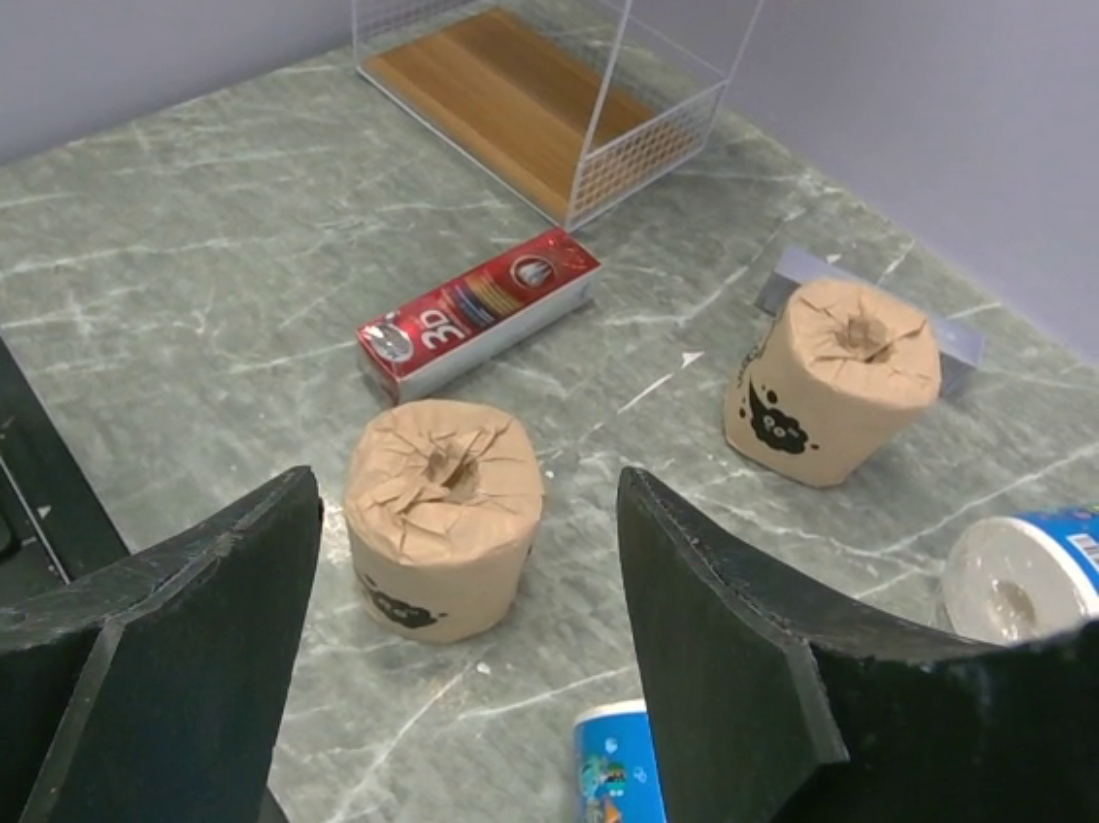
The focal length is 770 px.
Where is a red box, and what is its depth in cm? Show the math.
Location: (527, 288)
Opposite edges: (462, 276), (501, 350)
Size in the image = √((501 − 462)² + (350 − 276)²) = 84 px
Actual size ≈ 6.3 cm
Depth = focal length × actual size / size in the image = 770 × 6.3 / 84 = 57.8 cm
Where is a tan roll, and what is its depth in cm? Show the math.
Location: (841, 371)
Opposite edges: (774, 468), (898, 301)
Size in the image = √((898 − 774)² + (468 − 301)²) = 208 px
Actual size ≈ 13.9 cm
Depth = focal length × actual size / size in the image = 770 × 13.9 / 208 = 51.5 cm
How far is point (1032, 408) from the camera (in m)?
0.616
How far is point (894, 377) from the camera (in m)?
0.474
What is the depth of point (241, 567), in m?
0.103
